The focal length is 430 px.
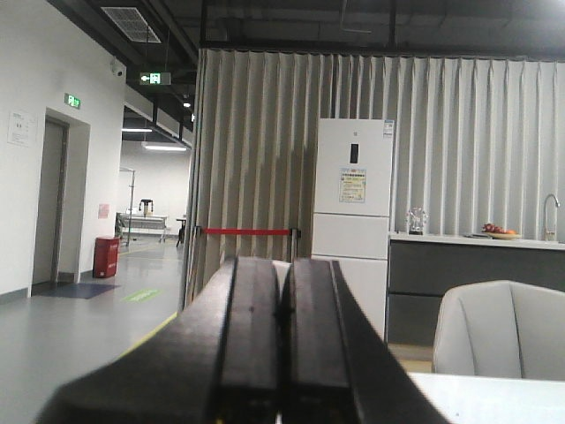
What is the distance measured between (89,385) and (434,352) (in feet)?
3.535

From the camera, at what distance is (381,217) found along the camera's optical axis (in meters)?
3.368

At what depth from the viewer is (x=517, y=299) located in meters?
1.142

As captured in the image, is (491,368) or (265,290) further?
(491,368)

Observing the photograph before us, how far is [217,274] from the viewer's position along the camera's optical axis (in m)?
0.103

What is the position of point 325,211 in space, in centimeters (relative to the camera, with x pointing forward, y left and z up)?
(340.8, -33.2, -15.2)

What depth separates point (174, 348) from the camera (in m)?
0.077

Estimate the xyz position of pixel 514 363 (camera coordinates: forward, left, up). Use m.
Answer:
(1.082, -0.573, -0.424)

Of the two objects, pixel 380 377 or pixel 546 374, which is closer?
pixel 380 377

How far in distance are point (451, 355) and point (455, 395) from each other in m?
0.224

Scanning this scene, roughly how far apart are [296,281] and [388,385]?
0.034 m

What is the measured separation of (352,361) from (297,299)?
0.021 m

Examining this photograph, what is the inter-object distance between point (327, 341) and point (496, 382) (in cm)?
98.2

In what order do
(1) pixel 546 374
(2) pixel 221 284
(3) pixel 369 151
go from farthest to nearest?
1. (3) pixel 369 151
2. (1) pixel 546 374
3. (2) pixel 221 284

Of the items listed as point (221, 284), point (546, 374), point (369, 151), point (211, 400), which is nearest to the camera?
point (211, 400)

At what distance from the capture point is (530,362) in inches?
42.45

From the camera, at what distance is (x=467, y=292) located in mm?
1153

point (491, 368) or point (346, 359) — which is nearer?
point (346, 359)

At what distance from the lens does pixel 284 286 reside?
0.105m

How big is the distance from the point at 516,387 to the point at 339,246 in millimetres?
2505

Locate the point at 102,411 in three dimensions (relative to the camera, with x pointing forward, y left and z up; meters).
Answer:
(0.063, 0.026, -0.032)

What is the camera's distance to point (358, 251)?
3353 mm

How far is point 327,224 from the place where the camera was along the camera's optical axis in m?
3.387
